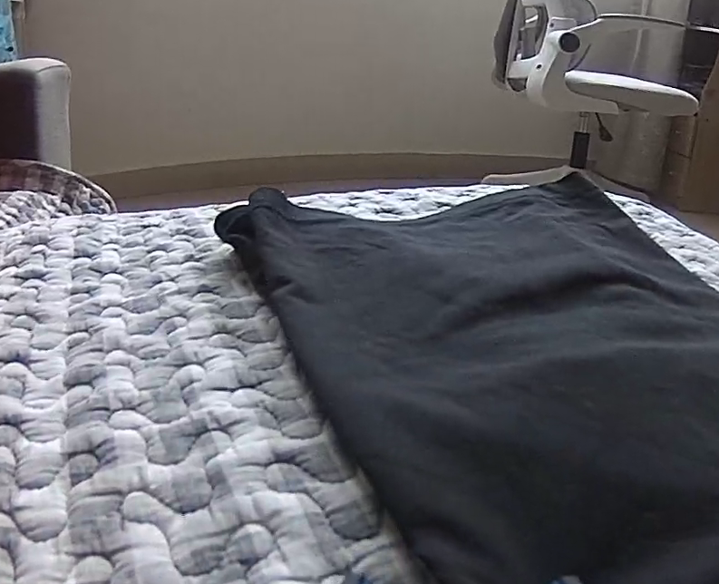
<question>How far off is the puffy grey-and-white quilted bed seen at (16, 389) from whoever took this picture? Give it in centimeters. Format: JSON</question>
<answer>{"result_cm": 25.5}</answer>
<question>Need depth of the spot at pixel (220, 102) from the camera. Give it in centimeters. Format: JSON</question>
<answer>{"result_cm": 225.5}</answer>
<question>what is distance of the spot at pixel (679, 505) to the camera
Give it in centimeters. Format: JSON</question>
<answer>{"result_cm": 18.6}</answer>
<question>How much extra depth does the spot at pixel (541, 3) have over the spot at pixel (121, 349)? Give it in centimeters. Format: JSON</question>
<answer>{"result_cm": 141.9}</answer>
